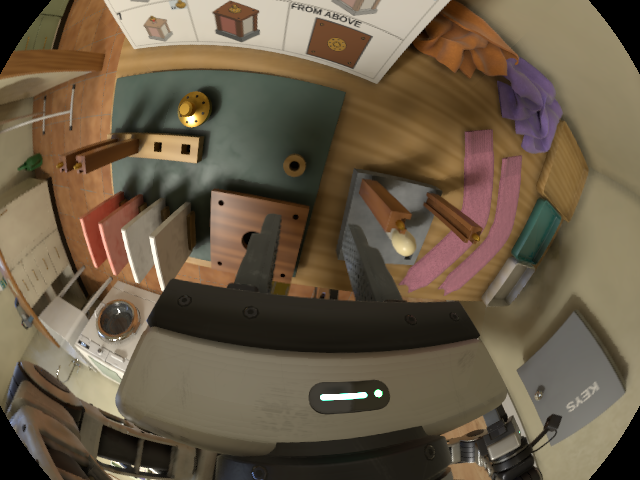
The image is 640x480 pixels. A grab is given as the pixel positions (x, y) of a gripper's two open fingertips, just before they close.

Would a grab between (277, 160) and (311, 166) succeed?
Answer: Yes

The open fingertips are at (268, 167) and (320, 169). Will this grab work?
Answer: Yes

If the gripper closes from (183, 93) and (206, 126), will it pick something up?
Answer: Yes

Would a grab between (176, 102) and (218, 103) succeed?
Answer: Yes

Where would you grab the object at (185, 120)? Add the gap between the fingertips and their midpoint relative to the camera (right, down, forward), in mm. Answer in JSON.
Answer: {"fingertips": [[185, 129], [208, 90]], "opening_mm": 66, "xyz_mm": [-177, -186, 236]}

